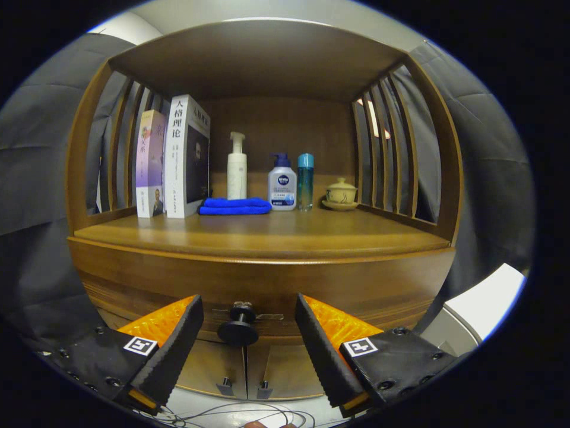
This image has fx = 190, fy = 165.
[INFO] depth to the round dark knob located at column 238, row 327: 0.126 m
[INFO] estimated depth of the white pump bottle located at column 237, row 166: 0.396 m
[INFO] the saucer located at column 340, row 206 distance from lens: 0.431 m
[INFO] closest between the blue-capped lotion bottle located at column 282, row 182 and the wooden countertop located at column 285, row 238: The wooden countertop
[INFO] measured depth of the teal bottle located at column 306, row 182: 0.427 m
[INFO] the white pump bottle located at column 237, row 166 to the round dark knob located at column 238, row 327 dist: 0.355 m
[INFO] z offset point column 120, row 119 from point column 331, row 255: 0.047 m
